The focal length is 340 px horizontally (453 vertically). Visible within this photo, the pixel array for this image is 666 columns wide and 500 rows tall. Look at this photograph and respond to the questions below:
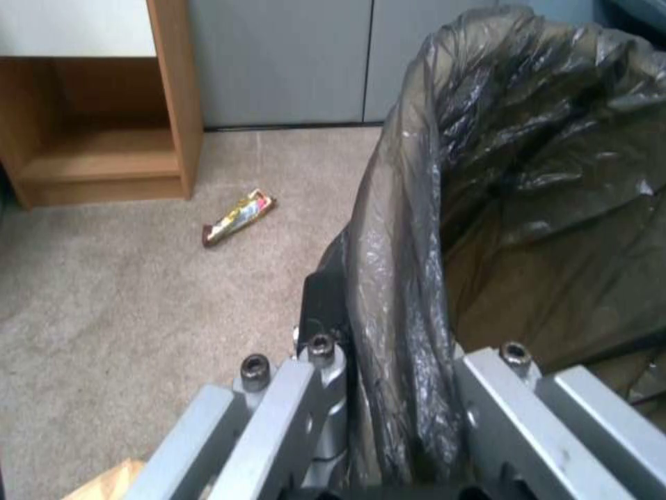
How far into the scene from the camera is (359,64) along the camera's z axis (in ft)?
3.66

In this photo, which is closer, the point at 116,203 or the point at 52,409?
the point at 52,409

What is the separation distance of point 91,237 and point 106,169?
0.461ft

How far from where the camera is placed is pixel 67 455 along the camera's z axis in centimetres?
49.5

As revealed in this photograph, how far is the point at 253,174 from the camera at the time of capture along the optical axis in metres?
1.00

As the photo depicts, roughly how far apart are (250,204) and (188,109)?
0.904ft

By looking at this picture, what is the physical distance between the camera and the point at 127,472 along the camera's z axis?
45.3 cm

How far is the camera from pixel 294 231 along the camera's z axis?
2.810 feet

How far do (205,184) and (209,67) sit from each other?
29.8cm

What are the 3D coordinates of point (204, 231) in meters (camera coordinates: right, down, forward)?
(-0.302, -0.033, 0.809)

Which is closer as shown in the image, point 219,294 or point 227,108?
point 219,294

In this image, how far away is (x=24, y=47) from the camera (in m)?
0.66

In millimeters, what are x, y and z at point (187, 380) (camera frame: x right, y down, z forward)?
(-255, 172, 599)

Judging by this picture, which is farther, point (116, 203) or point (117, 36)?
point (116, 203)

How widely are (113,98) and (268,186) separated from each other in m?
0.54

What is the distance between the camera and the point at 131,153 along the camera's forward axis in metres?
0.91

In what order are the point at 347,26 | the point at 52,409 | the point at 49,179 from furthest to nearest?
the point at 347,26 > the point at 49,179 > the point at 52,409

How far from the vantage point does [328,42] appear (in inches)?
41.94

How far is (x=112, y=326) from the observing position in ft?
2.13

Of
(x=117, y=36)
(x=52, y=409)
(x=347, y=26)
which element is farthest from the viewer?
(x=347, y=26)

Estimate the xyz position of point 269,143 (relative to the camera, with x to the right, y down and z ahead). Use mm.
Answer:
(-205, -259, 1117)

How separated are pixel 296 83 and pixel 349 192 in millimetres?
362

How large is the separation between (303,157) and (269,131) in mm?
174
